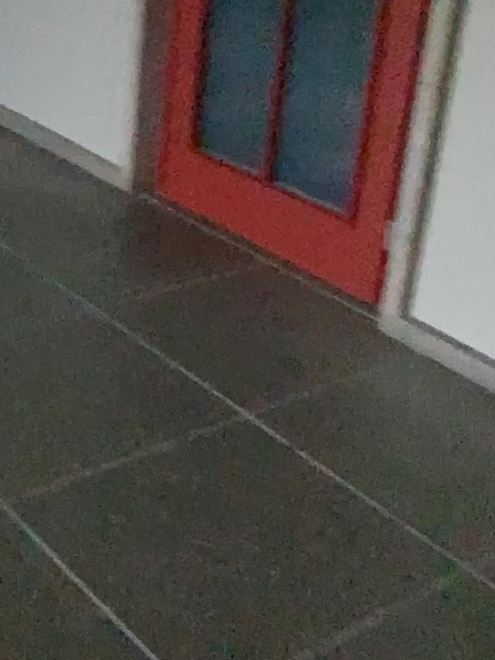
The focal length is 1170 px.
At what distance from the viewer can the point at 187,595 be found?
2.27m

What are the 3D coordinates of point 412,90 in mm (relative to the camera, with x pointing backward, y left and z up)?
(-3065, -435, 631)

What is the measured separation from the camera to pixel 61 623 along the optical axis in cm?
216

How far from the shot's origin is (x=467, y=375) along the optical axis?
3.16 m

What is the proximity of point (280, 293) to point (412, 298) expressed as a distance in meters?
0.42

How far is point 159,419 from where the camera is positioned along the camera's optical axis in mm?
2816

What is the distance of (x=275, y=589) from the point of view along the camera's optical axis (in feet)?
7.57

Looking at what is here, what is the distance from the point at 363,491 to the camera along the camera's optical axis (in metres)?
2.64

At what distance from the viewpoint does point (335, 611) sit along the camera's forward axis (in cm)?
227

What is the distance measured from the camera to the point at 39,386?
2.89 m

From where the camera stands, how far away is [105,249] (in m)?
3.68

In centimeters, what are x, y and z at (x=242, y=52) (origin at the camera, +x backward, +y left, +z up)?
(-370, 1, 89)

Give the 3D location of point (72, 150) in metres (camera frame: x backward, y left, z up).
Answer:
(-4.41, 0.67, 0.69)
